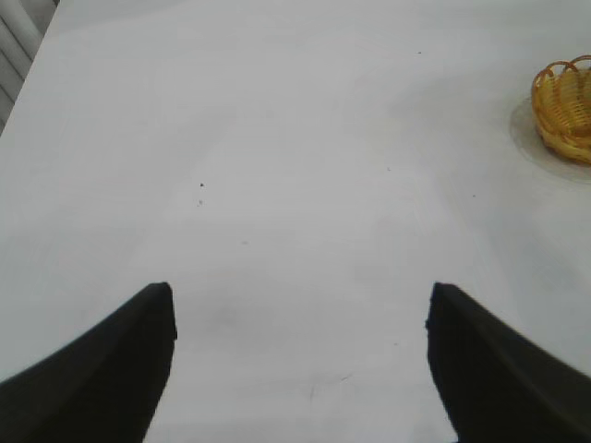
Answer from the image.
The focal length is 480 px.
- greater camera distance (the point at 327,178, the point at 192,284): The point at 327,178
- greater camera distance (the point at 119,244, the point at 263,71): The point at 263,71
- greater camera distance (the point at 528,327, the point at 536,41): The point at 536,41
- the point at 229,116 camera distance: 471 millimetres
